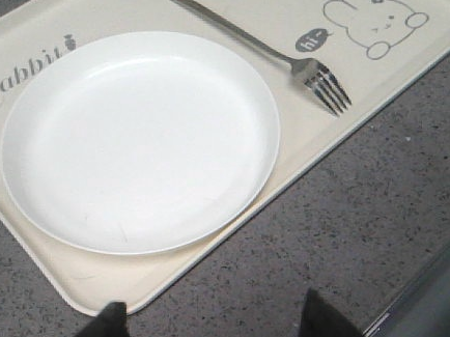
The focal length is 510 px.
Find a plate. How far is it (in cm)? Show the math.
Location: (140, 141)
Endpoints: (1, 143), (278, 143)
Apparent size = 278 - 1 = 277 px
Actual size ~ 18.3 cm
Depth = focal length * actual size / apparent size = 510 * 18.3 / 277 = 33.7 cm
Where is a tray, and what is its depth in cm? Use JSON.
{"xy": [380, 41], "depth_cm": 39.0}
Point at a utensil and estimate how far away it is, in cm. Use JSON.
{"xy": [310, 73], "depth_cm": 35.7}
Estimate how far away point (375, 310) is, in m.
0.293
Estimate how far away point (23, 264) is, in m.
0.316
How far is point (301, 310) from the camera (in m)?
0.293
